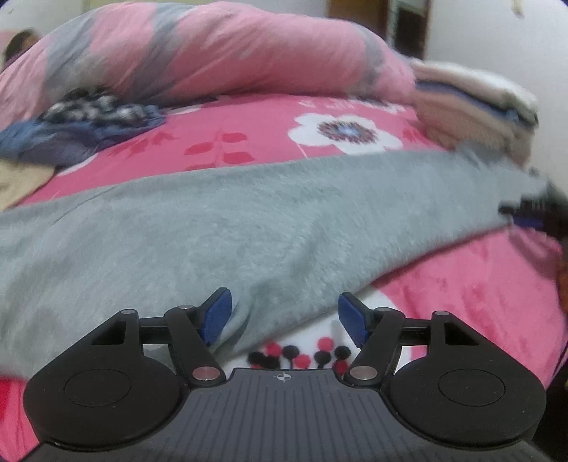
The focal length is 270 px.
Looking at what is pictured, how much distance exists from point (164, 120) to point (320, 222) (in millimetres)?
495

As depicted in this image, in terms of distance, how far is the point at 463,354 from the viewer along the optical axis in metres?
0.061

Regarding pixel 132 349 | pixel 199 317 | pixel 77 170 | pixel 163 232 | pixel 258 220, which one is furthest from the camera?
pixel 77 170

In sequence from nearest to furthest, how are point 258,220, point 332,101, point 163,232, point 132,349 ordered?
point 132,349 < point 163,232 < point 258,220 < point 332,101

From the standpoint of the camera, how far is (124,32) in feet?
1.324

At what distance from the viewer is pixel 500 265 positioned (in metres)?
0.214

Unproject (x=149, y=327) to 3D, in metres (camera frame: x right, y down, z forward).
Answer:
(-0.049, 0.034, 0.083)

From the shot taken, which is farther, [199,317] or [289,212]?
[289,212]

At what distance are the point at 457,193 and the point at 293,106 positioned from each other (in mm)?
463

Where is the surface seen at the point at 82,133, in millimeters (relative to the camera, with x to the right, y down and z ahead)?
(-373, -184, 356)

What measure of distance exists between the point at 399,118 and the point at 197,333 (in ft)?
2.609

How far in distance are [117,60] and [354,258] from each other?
655mm

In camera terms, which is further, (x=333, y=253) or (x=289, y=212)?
(x=289, y=212)

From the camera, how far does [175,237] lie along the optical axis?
19.8 cm

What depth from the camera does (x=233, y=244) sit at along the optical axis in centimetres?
20.1

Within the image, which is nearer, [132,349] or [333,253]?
[132,349]

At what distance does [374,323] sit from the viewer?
96mm

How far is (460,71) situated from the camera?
0.409 m

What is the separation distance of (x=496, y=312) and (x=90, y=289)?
321mm

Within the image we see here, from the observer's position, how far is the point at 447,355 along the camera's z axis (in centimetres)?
6.3

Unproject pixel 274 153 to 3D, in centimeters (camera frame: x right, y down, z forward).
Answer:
(-1.7, -12.6, 40.7)

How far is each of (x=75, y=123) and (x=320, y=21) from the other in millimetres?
697

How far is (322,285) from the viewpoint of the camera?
0.179 m
